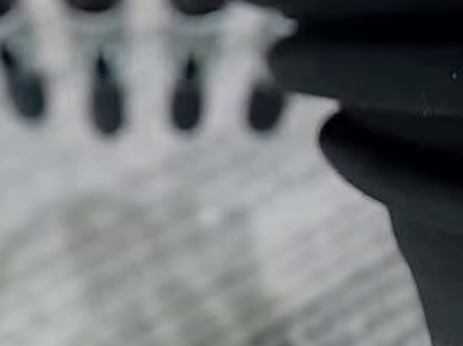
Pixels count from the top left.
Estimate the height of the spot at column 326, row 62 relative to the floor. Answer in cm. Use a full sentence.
Measured up from the floor, the spot at column 326, row 62 is at 14.1cm.
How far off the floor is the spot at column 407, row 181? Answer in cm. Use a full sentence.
Relative to the floor, the height of the spot at column 407, row 181 is 13.3cm.
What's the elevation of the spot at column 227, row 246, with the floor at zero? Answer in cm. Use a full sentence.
The spot at column 227, row 246 is 0.0cm above the floor.
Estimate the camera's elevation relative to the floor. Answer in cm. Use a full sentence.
The camera is 19.2cm above the floor.
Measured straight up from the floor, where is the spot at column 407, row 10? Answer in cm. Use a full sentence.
Measured up from the floor, the spot at column 407, row 10 is at 15.0cm.
